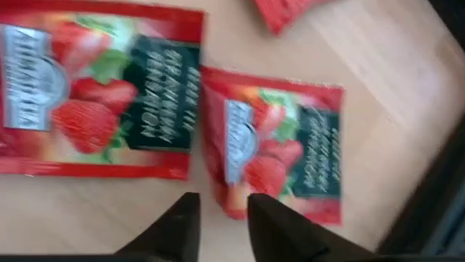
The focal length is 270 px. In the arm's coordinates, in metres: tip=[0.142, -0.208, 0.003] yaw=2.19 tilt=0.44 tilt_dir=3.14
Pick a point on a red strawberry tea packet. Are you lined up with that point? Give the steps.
Red strawberry tea packet: at (91, 81)
Where the gripper would land: (219, 196)
Error right in the image ≈ -0.049 m
Error up in the image ≈ 0.043 m
Image right, in the arm's axes = (cos(yaw), sin(yaw)) = (cos(2.19), sin(2.19)) = (-0.580, 0.814)
Image up, in the arm's axes = (-sin(yaw), cos(yaw)) = (-0.814, -0.580)
Move = error right × image right + error up × image up = -0.049 × (-0.580, 0.814) + 0.043 × (-0.814, -0.580) = (-0.007, -0.065) m
Goal = tip + move = (0.142, -0.208) + (-0.007, -0.065) = (0.135, -0.273) m
Distance to move = √((-0.007)² + (-0.065)²) = 0.065 m
Lined up (within 0.02 m)? 0.065 ≥ 0.02, so no
